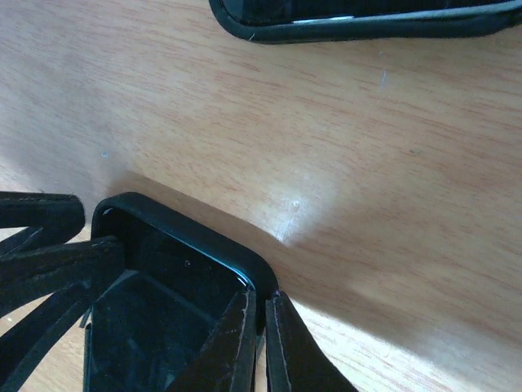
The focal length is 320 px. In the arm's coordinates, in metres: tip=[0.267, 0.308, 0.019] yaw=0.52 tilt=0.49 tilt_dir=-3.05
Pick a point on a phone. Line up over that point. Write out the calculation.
Phone: pixel (256, 20)
Going straight down, the gripper lands at: (260, 307)
Offset right in the picture ≈ 0.000 m
Offset up in the picture ≈ 0.077 m
Picture right, in the arm's axes = (cos(yaw), sin(yaw)) = (cos(0.52), sin(0.52)) = (0.868, 0.497)
Picture up, in the arm's axes = (-sin(yaw), cos(yaw)) = (-0.497, 0.868)
Move = offset right · picture right + offset up · picture up = 0.000 · (0.868, 0.497) + 0.077 · (-0.497, 0.868) = (-0.038, 0.067) m
New position = tip + move = (0.267, 0.308) + (-0.038, 0.067) = (0.229, 0.375) m
Length of the move = √((-0.038)² + 0.067²) = 0.077 m
Lined up already (within 0.02 m)? 0.077 ≥ 0.02, so no
